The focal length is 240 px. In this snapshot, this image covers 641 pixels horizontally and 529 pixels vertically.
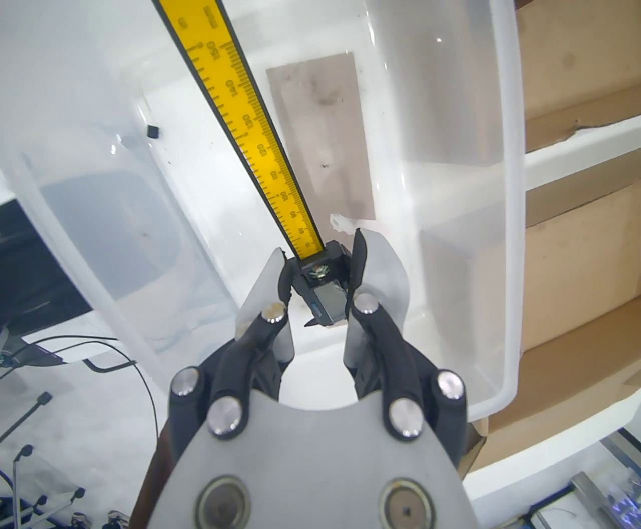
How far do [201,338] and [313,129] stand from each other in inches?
6.46

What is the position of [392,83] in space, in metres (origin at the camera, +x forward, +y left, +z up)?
(0.161, -0.051, 0.118)

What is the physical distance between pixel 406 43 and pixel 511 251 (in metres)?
0.128

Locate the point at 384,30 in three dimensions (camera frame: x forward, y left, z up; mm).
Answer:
(146, -42, 144)

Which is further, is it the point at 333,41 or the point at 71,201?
the point at 333,41

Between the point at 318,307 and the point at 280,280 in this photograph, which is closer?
the point at 280,280

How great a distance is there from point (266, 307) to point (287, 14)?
179mm

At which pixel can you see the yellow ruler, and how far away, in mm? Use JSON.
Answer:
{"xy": [251, 124], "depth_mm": 74}

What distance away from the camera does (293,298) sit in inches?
8.63

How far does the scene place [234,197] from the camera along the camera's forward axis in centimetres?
18.1

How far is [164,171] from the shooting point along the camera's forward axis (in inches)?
6.62

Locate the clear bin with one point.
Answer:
(511,200)

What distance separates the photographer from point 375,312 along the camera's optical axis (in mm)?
80

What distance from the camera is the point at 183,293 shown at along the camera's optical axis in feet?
0.511

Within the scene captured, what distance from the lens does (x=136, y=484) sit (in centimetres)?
135.3

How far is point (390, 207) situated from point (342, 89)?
0.305 ft

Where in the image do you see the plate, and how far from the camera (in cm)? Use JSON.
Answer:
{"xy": [326, 134], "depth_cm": 17.1}

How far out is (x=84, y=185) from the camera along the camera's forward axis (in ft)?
0.355

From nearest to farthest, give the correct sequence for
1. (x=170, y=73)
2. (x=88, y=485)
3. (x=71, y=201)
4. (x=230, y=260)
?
(x=71, y=201) < (x=170, y=73) < (x=230, y=260) < (x=88, y=485)

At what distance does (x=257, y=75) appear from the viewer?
15.3cm
